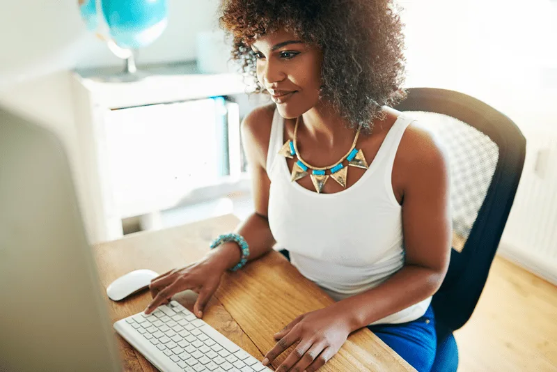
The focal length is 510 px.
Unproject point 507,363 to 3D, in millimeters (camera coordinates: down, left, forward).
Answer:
(650, -839, 1888)

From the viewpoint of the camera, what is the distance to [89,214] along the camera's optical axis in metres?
2.28

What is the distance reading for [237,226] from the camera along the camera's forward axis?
1267 mm

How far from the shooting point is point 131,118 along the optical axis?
77.9 inches

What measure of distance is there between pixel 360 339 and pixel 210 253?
38 centimetres

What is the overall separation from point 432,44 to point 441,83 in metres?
0.21

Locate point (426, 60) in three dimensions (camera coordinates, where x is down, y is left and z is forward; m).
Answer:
(-0.66, -0.78, 2.70)

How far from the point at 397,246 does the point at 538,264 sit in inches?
61.9

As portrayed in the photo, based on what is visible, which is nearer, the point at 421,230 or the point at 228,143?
the point at 421,230

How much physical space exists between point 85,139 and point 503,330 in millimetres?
1856

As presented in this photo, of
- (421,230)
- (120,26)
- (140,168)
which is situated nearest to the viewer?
(421,230)

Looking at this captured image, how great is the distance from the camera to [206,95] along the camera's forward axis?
2082mm

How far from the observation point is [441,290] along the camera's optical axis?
1.13m

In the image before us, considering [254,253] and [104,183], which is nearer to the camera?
[254,253]

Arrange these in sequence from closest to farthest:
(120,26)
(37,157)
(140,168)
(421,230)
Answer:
1. (37,157)
2. (421,230)
3. (120,26)
4. (140,168)

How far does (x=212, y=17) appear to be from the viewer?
7.64 ft

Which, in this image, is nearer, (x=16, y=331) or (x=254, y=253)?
(x=16, y=331)

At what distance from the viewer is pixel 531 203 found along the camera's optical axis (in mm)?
2262

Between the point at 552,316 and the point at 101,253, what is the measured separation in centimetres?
185

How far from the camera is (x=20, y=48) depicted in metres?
2.01

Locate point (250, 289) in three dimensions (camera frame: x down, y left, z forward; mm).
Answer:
(204, 56, 1017)

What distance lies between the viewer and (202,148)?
219cm

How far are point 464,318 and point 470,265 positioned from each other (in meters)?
0.12
